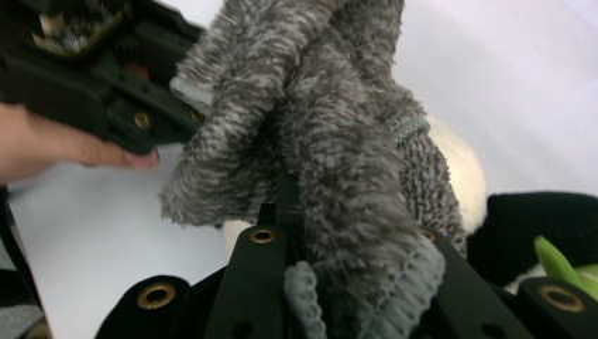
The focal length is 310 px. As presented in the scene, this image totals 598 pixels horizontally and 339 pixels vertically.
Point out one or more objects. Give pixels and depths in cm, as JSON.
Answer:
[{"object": "grey cloth", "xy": [318, 141], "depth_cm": 8.2}]

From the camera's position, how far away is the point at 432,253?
6.3 centimetres

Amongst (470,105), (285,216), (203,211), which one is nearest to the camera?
(285,216)

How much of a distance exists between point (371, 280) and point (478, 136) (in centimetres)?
19.8

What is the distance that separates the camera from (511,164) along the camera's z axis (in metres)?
0.21

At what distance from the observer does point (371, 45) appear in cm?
10.5

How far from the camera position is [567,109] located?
0.21 m

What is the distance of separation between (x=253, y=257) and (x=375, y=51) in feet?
0.26

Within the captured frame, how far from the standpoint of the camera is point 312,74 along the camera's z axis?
3.64 inches

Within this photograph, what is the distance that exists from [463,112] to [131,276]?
0.28m

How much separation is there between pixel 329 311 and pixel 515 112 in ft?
0.73

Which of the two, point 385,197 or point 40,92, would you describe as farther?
point 40,92

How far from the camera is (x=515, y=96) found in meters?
0.22

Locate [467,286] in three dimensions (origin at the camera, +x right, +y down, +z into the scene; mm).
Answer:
(34, 24, 62)

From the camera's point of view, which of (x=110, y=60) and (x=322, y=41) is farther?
(x=110, y=60)

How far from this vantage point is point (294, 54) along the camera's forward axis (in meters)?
0.09

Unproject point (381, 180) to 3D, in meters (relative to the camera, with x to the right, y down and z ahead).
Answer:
(0.019, 0.003, 0.071)

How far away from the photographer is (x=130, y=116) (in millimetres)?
120
